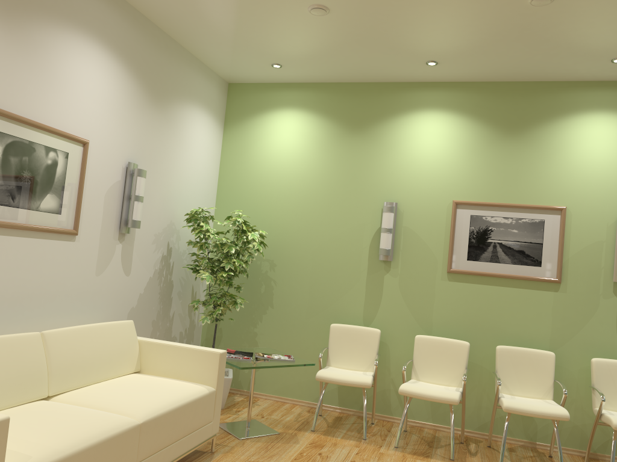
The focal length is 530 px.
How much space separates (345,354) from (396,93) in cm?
264

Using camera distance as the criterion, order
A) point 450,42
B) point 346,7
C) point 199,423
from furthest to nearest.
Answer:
point 450,42 → point 346,7 → point 199,423

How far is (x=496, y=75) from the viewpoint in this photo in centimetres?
498

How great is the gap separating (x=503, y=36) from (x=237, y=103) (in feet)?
9.47

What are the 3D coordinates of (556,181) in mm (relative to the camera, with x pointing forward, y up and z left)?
(4897, 456, -2272)

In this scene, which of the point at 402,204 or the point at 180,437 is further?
the point at 402,204

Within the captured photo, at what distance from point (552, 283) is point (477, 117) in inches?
67.1

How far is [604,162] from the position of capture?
4.80 metres

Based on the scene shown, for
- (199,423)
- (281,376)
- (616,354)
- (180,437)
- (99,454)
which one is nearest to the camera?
(99,454)

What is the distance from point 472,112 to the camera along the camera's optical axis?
5.17 m

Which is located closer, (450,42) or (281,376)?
(450,42)

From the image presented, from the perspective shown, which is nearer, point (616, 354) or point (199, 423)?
point (199, 423)

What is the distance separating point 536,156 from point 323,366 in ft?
9.45

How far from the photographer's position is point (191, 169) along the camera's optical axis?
534 centimetres

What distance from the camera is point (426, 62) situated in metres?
4.81

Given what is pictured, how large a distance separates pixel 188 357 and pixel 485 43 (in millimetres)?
3389

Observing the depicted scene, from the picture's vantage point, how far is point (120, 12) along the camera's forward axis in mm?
4124

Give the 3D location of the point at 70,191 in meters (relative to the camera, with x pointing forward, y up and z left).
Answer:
(3.76, 0.28, 1.68)

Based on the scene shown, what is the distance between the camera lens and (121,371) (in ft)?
12.4

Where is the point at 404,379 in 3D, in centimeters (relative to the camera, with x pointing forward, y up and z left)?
(466, -130, -84)

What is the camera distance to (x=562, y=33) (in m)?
4.03

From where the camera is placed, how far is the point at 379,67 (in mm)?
5061

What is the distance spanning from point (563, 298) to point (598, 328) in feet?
1.23
